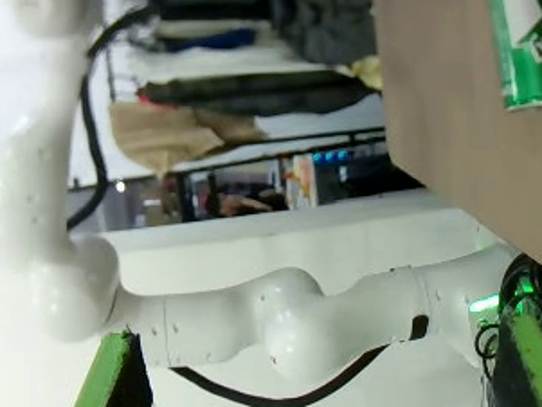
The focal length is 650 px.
(1) Pick the nearer of the green can at <524, 26> and the spot at pixel <305, 155>.
Solution: The green can at <524, 26> is closer to the camera.
(2) Pick the nearer of the spot at pixel <308, 89> and the spot at pixel <256, 193>.
Solution: The spot at pixel <308, 89> is closer to the camera.
(3) Pick the nearer of the spot at pixel <162, 393> and the spot at pixel <189, 31>.
Solution: The spot at pixel <162, 393> is closer to the camera.
(4) Pick the nearer of the spot at pixel <364, 20> and the spot at pixel <74, 24>.
Solution: The spot at pixel <74, 24> is closer to the camera.
(5) How long would a straight line from the green can at <524, 26> to the spot at pixel <189, 31> be?
Solution: About 4.9 ft apart.
